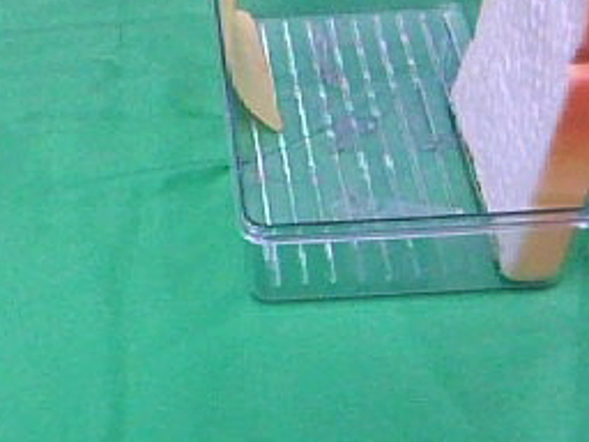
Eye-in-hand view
Find the distance between the spot at pixel (37, 102) and the spot at pixel (548, 116). Use metres.
Answer:
About 0.232 m.
Depth reading at the spot at pixel (180, 155) (metres)?
Answer:
About 0.497 m.
With the spot at pixel (548, 116) as zero, what's the depth of the spot at pixel (323, 123) (metres)?
Answer:
About 0.110 m.
